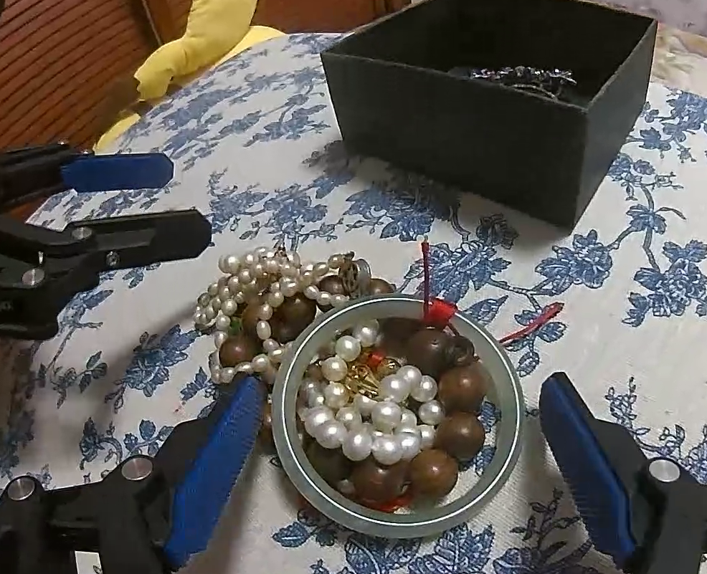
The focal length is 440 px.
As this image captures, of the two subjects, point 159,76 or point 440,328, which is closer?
point 440,328

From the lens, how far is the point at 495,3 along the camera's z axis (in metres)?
0.218

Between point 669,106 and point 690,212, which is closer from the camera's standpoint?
point 690,212

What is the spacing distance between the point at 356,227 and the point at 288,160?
74 millimetres

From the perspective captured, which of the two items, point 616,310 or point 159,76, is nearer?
point 616,310

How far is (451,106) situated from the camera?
6.10 inches

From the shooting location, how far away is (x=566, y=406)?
0.312 feet

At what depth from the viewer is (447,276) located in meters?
0.161

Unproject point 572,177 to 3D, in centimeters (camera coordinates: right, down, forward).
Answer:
(7.7, -3.9, 13.9)

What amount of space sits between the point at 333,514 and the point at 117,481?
0.055m

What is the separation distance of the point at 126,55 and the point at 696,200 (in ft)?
3.085

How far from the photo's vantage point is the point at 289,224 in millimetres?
201

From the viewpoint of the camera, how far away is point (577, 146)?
0.127 meters

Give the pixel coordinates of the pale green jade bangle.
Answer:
(397, 414)

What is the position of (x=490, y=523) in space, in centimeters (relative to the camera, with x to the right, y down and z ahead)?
(3.6, 6.6, 10.5)

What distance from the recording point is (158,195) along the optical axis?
0.250 metres

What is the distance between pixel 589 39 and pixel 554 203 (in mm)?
125

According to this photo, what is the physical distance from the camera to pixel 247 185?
0.755ft
